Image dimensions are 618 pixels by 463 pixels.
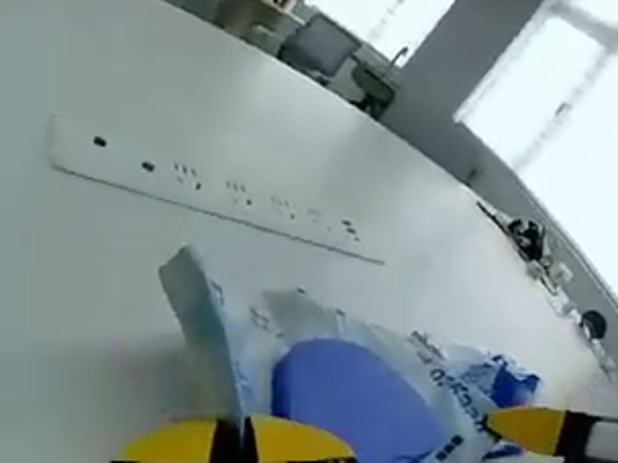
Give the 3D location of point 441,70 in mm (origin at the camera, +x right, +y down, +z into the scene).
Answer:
(953, -1097, 2751)

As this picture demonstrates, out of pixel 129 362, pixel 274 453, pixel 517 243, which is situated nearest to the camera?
pixel 274 453

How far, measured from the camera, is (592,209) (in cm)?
199.0

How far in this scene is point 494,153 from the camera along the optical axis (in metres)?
2.413

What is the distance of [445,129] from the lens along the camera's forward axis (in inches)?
105.05

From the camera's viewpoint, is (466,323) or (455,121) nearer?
(466,323)

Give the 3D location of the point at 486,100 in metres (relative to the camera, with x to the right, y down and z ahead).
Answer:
(1.187, -0.832, 2.563)

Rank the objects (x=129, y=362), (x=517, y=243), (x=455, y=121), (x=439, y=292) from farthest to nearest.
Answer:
(x=455, y=121) → (x=517, y=243) → (x=439, y=292) → (x=129, y=362)

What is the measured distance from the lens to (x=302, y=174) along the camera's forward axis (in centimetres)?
41.9

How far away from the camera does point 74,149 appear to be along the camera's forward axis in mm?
212

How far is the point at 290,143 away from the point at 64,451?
401 millimetres

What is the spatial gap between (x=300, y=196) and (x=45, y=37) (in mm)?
263

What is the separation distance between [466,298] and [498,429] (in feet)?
0.929

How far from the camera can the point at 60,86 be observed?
0.816ft

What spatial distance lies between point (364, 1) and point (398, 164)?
3.324 m

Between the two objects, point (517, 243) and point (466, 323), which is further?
point (517, 243)

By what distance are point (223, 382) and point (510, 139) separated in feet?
8.852

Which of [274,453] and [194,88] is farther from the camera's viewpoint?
[194,88]

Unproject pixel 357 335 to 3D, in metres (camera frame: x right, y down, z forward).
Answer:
(0.027, 0.056, 0.228)

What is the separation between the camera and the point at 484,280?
2.063 feet

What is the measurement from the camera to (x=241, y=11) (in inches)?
120.77

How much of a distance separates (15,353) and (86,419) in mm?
33

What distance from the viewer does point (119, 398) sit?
132 mm
